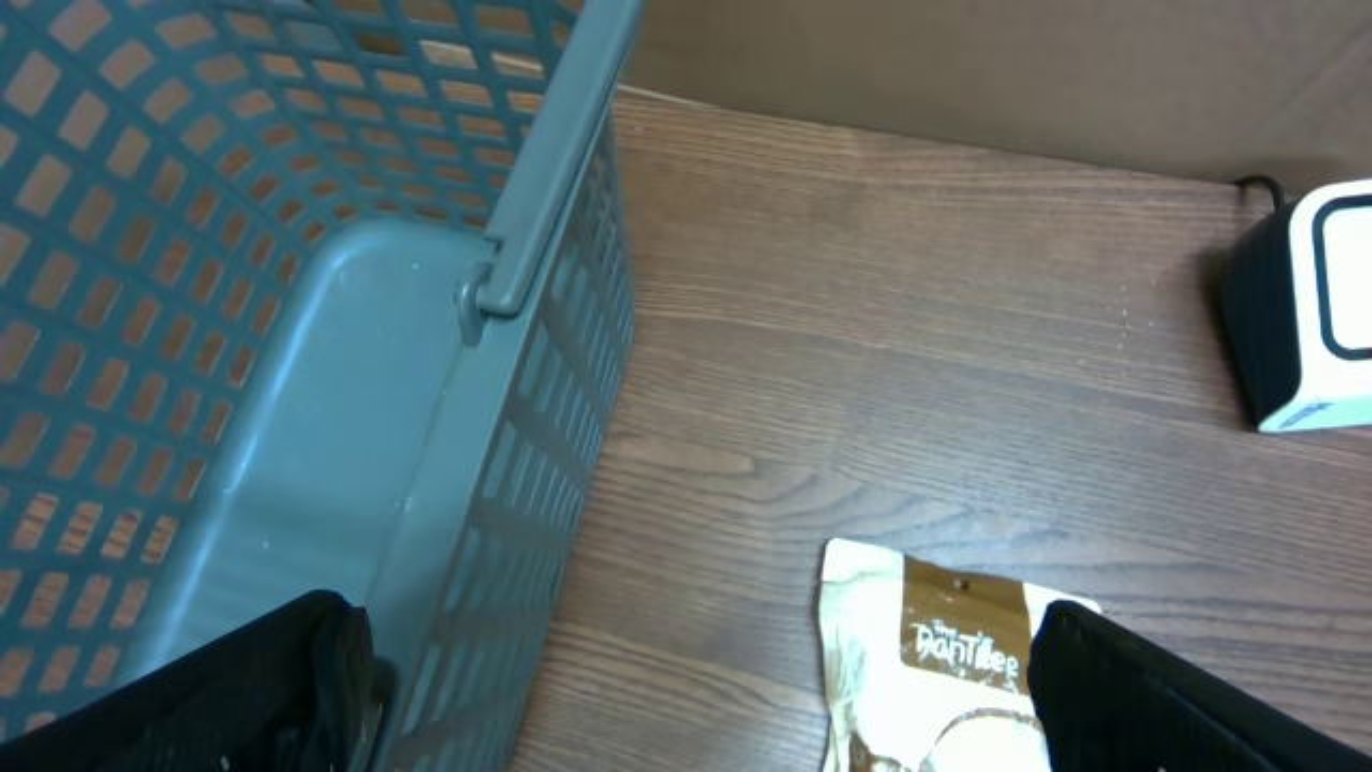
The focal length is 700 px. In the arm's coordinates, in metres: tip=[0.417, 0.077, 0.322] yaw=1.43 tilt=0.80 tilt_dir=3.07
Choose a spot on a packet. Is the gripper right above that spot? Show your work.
Packet: pixel (927, 625)
Spot straight below the gripper: (727, 635)
Offset right in the image ≈ 0.106 m
Offset up in the image ≈ 0.005 m
Image right, in the arm's axes = (cos(yaw), sin(yaw)) = (cos(1.43), sin(1.43)) = (0.140, 0.990)
Image up, in the arm's axes = (-sin(yaw), cos(yaw)) = (-0.990, 0.140)
Move = offset right * image right + offset up * image up = 0.106 * (0.140, 0.990) + 0.005 * (-0.990, 0.140) = (0.010, 0.106) m
Goal = tip + move = (0.417, 0.077) + (0.010, 0.106) = (0.427, 0.183) m
Distance to move = sqrt(0.010^2 + 0.106^2) = 0.106 m
Lined up (within 0.02 m)? 0.106 >= 0.02, so no
